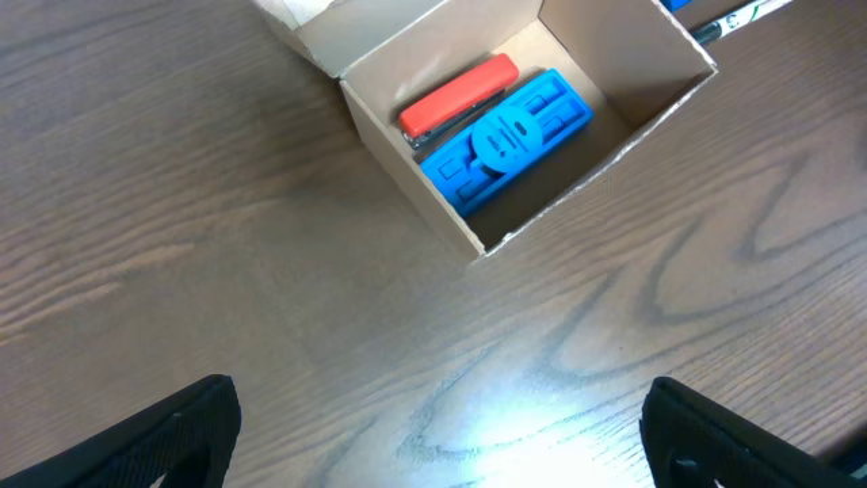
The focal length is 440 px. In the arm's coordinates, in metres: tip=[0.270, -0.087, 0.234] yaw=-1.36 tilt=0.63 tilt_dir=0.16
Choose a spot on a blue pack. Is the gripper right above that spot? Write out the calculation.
Blue pack: at (539, 115)
Spot straight below the gripper: (421, 344)
Offset right in the image: about 0.088 m
Offset up in the image: about 0.176 m
Image right, in the arm's axes = (cos(yaw), sin(yaw)) = (cos(-1.36), sin(-1.36)) = (0.209, -0.978)
Image up, in the arm's axes = (-sin(yaw), cos(yaw)) = (0.978, 0.209)
Move = offset right * image right + offset up * image up = 0.088 * (0.209, -0.978) + 0.176 * (0.978, 0.209) = (0.191, -0.049) m
Goal = tip + move = (0.270, -0.087) + (0.191, -0.049) = (0.461, -0.136) m
Distance to move = sqrt(0.191^2 + (-0.049)^2) = 0.197 m
Lined up (within 0.02 m)? 0.197 >= 0.02, so no
